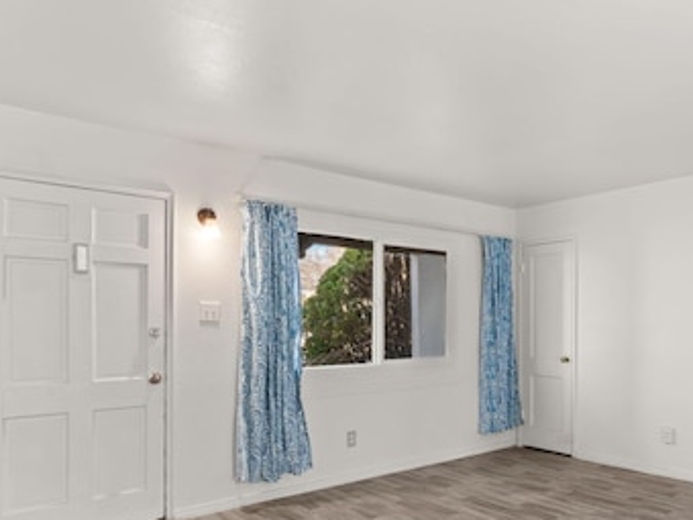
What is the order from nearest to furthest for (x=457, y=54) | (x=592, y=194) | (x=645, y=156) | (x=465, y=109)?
(x=457, y=54) < (x=465, y=109) < (x=645, y=156) < (x=592, y=194)

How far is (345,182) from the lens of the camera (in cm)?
526

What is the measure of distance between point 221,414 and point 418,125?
2.49 m

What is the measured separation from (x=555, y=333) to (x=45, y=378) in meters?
4.42

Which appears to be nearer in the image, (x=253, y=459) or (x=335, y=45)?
(x=335, y=45)

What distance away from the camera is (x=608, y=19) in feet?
7.98

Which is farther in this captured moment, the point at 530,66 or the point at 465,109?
the point at 465,109

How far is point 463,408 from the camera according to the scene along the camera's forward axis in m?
5.83

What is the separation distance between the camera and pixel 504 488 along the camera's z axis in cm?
459

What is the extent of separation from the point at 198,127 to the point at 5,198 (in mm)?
1174

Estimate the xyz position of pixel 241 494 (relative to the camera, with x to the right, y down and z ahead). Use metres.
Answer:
(-0.76, 1.75, 4.49)

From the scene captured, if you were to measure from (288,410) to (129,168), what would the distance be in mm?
2009

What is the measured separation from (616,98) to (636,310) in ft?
8.42

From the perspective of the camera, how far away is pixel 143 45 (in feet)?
10.0

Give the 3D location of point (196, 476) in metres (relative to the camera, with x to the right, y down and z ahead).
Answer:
(-1.03, 1.54, 4.34)

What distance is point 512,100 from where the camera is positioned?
3.39 m

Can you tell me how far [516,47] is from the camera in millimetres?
2751

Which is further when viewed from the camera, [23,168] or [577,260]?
[577,260]

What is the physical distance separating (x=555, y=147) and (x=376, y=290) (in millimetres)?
2064

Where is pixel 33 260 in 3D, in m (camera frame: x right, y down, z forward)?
(-1.83, 0.03, 4.04)

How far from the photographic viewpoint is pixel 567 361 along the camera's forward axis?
571 centimetres

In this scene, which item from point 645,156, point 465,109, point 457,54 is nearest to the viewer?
point 457,54

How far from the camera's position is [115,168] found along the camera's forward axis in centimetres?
433
